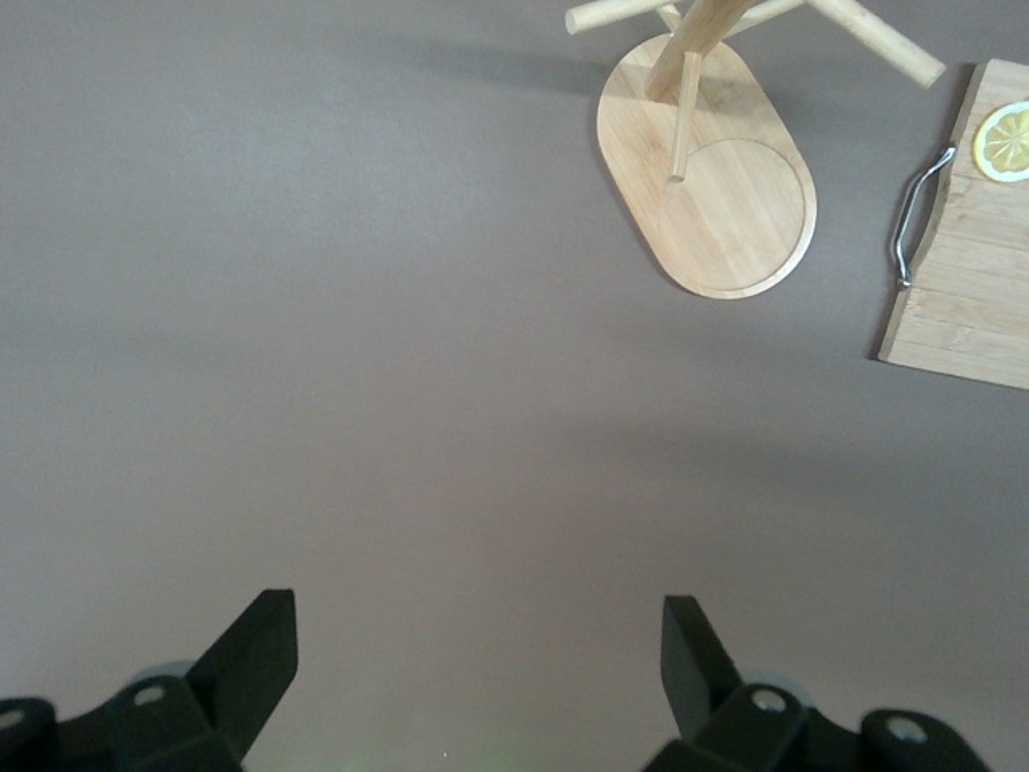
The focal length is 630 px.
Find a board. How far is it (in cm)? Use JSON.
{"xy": [730, 229], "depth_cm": 51.6}
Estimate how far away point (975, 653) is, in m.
0.608
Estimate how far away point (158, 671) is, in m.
0.637
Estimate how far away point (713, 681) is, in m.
0.115
